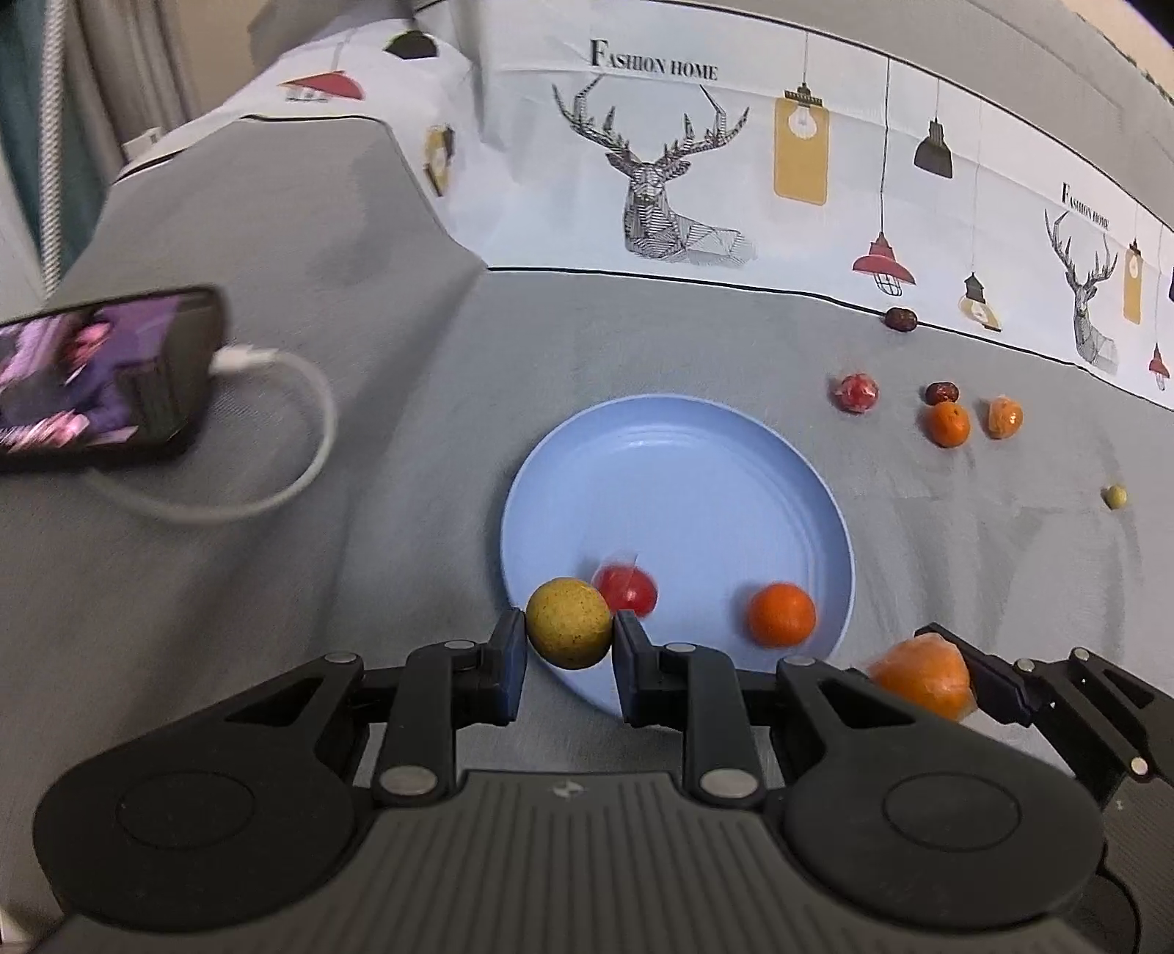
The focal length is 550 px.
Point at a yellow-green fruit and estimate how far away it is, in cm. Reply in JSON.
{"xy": [569, 617], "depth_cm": 13.7}
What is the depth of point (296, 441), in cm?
18.9
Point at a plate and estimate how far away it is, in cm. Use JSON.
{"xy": [690, 485], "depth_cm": 32.1}
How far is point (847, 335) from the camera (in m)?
0.419
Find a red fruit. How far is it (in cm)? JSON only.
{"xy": [625, 588], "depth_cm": 26.3}
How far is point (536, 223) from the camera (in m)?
0.448
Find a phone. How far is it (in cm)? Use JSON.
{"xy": [108, 409], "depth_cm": 13.1}
